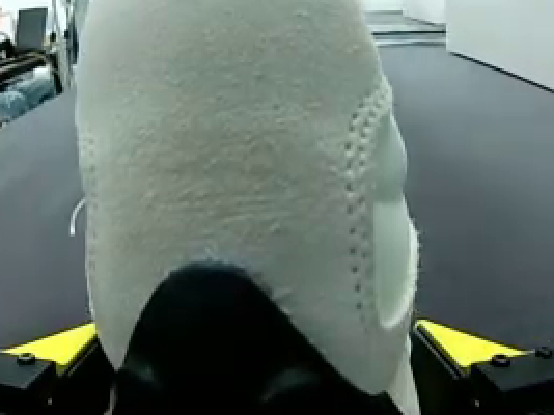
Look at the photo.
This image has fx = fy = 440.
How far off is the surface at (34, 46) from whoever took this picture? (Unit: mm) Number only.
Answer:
1940
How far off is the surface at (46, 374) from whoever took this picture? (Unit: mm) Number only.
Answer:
75
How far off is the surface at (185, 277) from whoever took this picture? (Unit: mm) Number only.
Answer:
69
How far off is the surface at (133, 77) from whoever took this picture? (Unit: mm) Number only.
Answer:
69
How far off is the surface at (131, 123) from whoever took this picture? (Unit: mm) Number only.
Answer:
70
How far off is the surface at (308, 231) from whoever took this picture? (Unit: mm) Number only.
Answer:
70
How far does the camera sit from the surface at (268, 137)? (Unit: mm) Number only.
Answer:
67
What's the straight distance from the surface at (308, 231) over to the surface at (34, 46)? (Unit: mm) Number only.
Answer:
2423
